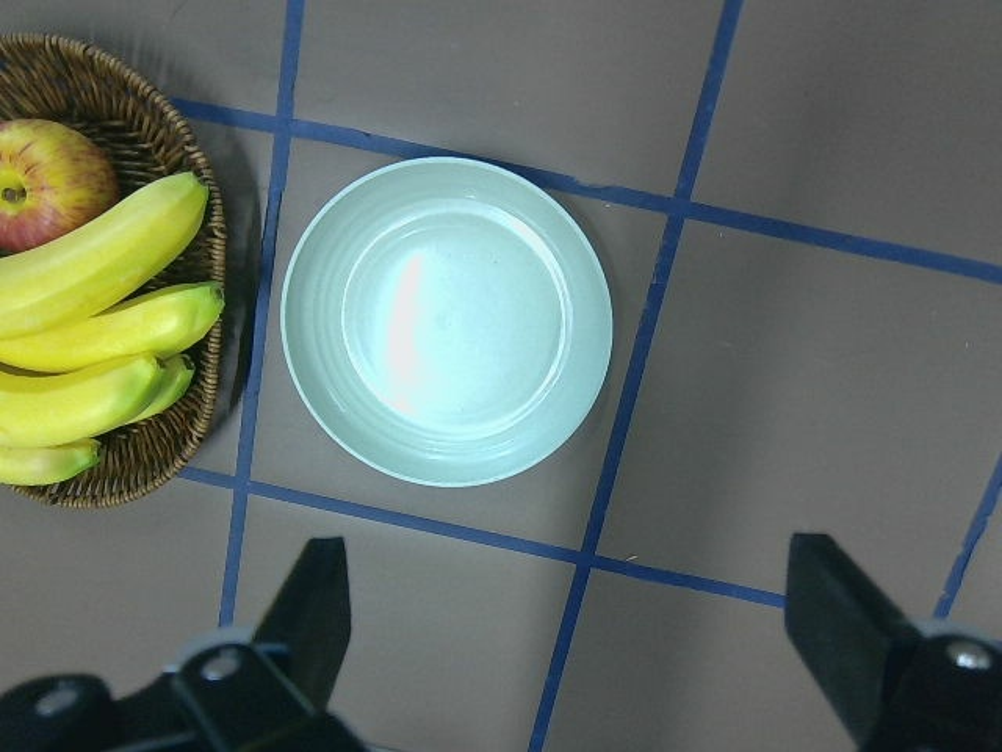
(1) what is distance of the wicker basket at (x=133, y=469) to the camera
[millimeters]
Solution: 465
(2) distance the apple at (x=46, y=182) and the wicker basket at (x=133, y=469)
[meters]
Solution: 0.182
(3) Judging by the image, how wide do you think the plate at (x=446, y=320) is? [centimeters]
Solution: 19.7
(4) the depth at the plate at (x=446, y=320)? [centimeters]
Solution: 44.8
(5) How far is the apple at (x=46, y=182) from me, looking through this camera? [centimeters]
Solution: 37.9
